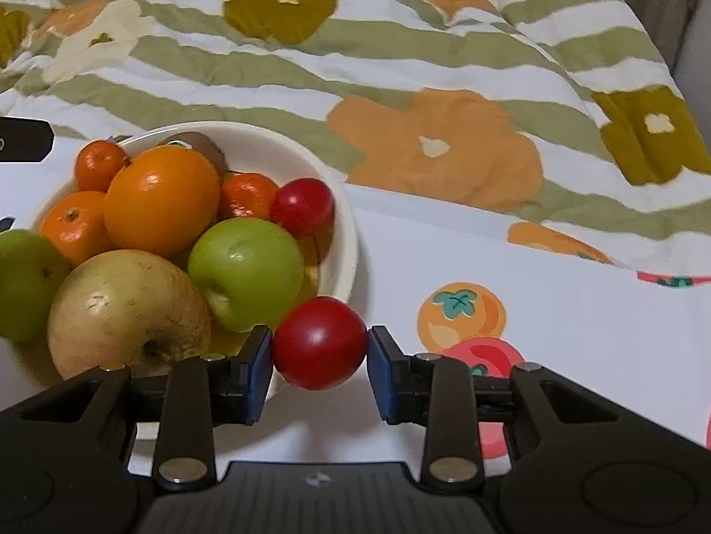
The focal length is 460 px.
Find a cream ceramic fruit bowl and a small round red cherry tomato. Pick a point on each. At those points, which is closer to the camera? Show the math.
Cream ceramic fruit bowl: pixel (249, 147), depth ≈ 27.6 cm
Small round red cherry tomato: pixel (321, 342), depth ≈ 12.9 cm
Comparison: 12.9 < 27.6
Answer: small round red cherry tomato
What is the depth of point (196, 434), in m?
0.067
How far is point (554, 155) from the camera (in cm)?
51.1
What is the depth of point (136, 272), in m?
0.165
